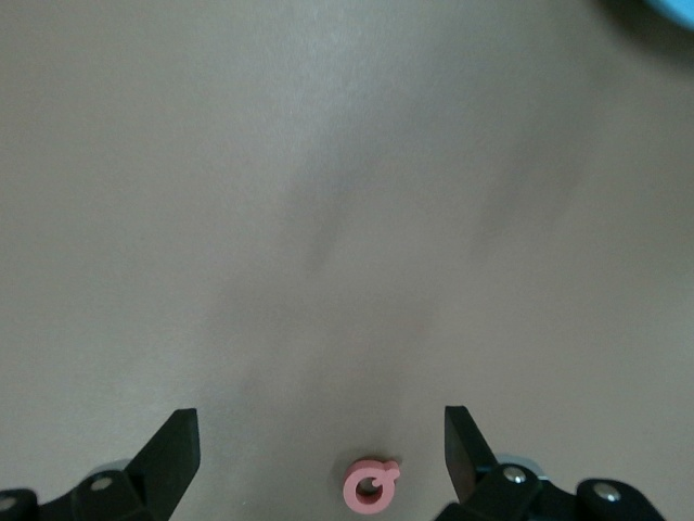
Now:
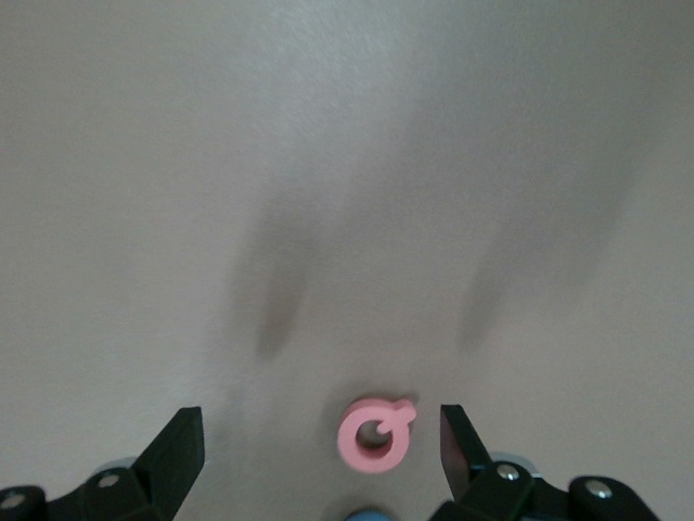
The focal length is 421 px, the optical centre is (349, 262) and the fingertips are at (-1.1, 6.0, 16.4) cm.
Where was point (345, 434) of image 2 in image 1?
[348, 486]
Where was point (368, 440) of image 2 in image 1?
[364, 489]
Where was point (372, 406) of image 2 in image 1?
[369, 467]
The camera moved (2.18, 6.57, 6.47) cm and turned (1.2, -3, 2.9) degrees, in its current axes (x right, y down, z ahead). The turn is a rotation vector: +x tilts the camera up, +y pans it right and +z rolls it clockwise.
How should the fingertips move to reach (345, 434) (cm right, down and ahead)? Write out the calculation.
Same point in image 1: (348, 486)
Lens distortion: small
Corrected for the turn = (348, 486) rotated by (-1.2, 3, -2.9) degrees = (382, 497)
Disparity in y = 497 − 434 = 63 px
Pixels from centre = 497 − 262 = 235 px
Depth = (focal length × move down − pixels from centre × move ahead) / disparity = (421 × 6.57 − 235 × 6.47) / 63 = (2765.97 − 1520.45) / 63 = 1245.52 / 63 = 19.8 cm
Right of the camera = (x − centre x) × depth / focal length = (345 − 349) × 19.8 / 421 = -0.2 cm
Down from the camera = (y − centre y) × depth / focal length = (434 − 262) × 19.8 / 421 = 8.1 cm
Offset = (right, down, depth) − fingertips = (-0.2, 8.1, 19.8) − (-1.1, 6.0, 16.4) = (0.9, 2.1, 3.4) cm
Between the fingers? no
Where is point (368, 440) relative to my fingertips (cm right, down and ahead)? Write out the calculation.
Same point in image 1: (364, 489)
Lens distortion: small
Corrected for the turn = (364, 489) rotated by (-1.2, 3, -2.9) degrees = (398, 500)
Disparity in y = 500 − 440 = 60 px
Pixels from centre = 500 − 262 = 238 px
Depth = (focal length × move down − pixels from centre × move ahead) / disparity = (421 × 6.57 − 238 × 6.47) / 60 = (2765.97 − 1539.86) / 60 = 1226.11 / 60 = 20.4 cm
Right of the camera = (x − centre x) × depth / focal length = (368 − 349) × 20.4 / 421 = 0.9 cm
Down from the camera = (y − centre y) × depth / focal length = (440 − 262) × 20.4 / 421 = 8.6 cm
Offset = (right, down, depth) − fingertips = (0.9, 8.6, 20.4) − (-1.1, 6.0, 16.4) = (2.0, 2.6, 4.0) cm
Between the fingers? no
